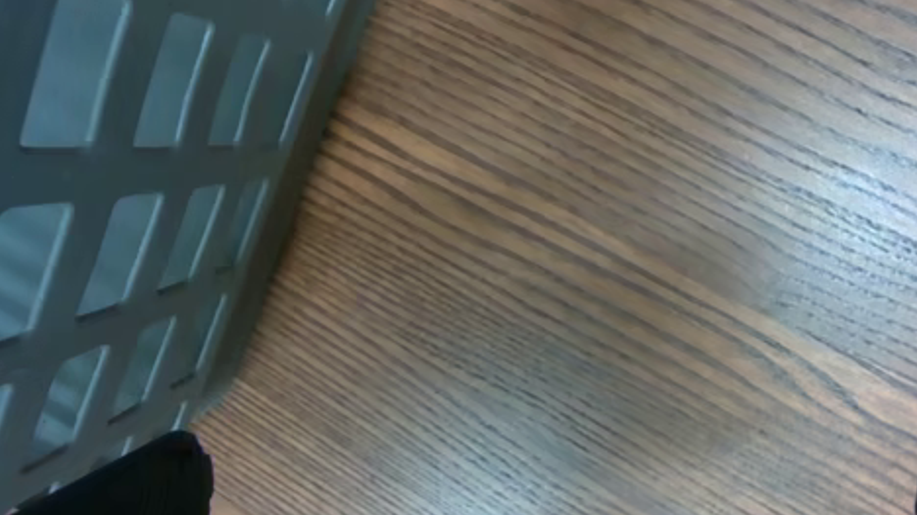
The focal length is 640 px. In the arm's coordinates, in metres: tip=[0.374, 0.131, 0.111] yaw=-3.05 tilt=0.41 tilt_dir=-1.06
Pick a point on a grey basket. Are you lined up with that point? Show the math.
Grey basket: at (142, 16)
Spot straight below the gripper: (608, 316)
Offset right in the image ≈ -0.082 m
Offset up in the image ≈ 0.075 m
Image right, in the arm's axes = (cos(yaw), sin(yaw)) = (cos(-3.05), sin(-3.05)) = (-0.996, -0.091)
Image up, in the arm's axes = (-sin(yaw), cos(yaw)) = (0.091, -0.996)
Move = offset right · image right + offset up · image up = -0.082 · (-0.996, -0.091) + 0.075 · (0.091, -0.996) = (0.088, -0.067) m
Goal = tip + move = (0.374, 0.131) + (0.088, -0.067) = (0.462, 0.064) m
Length of the move = √(0.088² + (-0.067)²) = 0.111 m
Lined up (within 0.02 m)? 0.111 ≥ 0.02, so no
